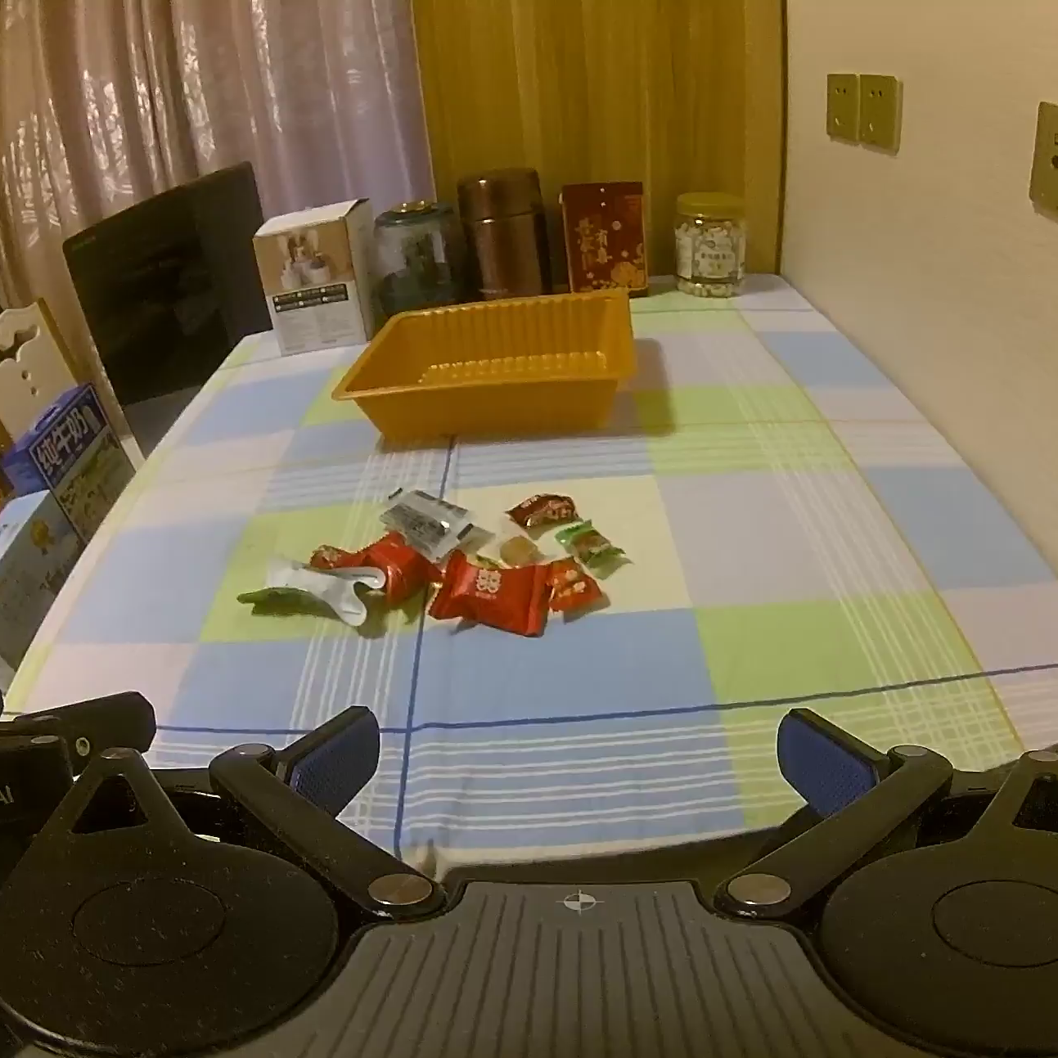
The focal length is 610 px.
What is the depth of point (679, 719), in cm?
32.2
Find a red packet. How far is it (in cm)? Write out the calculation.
Position in the image: (509, 600)
Edges: (443, 583), (547, 602)
Span in the image = √((547 − 443)² + (602 − 583)²) = 106 px
Physical span ≈ 6.6 cm
Distance = focal length × physical span ÷ span in the image = 610 × 6.6 ÷ 106 = 38.0 cm
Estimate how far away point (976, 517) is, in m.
0.42
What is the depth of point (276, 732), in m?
0.33
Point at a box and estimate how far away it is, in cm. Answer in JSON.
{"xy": [314, 256], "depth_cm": 65.2}
